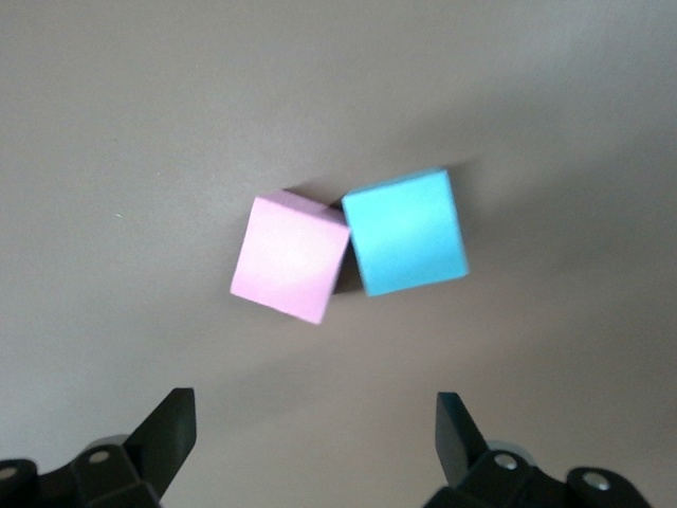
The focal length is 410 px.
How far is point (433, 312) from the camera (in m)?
0.305
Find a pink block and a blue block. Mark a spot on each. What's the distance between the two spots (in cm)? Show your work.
Pink block: at (297, 237), depth ≈ 24.2 cm
Blue block: at (403, 219), depth ≈ 23.3 cm
Gap in the image plane ≈ 6.2 cm
Depth gap = 24.2 - 23.3 = 0.9 cm
Straight-line distance = sqrt(gap in the image plane^2 + depth gap^2) = sqrt(6.2^2 + 0.9^2) = 6.3 cm
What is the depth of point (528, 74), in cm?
26.0
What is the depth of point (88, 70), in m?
0.288
